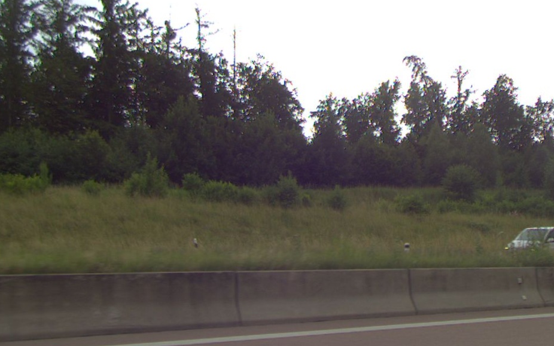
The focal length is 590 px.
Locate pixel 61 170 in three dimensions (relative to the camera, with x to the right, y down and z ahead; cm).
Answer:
(-2073, -14, 5806)

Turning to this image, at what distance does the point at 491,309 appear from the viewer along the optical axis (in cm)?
1068

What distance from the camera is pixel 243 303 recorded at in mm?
9209

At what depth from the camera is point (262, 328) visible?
852cm

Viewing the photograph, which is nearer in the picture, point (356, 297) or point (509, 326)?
point (509, 326)

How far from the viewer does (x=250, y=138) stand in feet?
215

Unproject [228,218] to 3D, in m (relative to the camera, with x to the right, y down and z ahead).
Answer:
(-3.07, 2.79, 37.67)

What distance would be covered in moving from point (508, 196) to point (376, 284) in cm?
5244

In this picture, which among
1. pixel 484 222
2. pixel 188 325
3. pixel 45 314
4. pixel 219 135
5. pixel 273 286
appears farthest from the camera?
pixel 219 135

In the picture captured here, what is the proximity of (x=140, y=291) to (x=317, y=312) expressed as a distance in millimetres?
2948

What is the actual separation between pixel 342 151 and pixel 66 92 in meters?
39.1

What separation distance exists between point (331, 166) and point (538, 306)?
56.5 meters

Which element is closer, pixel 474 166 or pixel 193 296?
pixel 193 296

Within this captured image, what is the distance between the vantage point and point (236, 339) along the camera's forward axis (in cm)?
761

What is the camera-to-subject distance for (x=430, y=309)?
10.7 m

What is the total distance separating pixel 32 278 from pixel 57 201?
2807 cm

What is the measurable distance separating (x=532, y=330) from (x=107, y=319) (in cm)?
616

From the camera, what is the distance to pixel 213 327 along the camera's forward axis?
8.49 metres

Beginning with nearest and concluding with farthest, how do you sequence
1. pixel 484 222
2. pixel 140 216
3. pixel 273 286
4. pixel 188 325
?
pixel 188 325 → pixel 273 286 → pixel 140 216 → pixel 484 222

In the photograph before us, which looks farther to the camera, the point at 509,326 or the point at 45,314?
the point at 509,326

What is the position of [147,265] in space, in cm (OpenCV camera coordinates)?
(-197, 135, 896)

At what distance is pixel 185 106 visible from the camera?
64.6m

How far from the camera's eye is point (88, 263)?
8.54 m
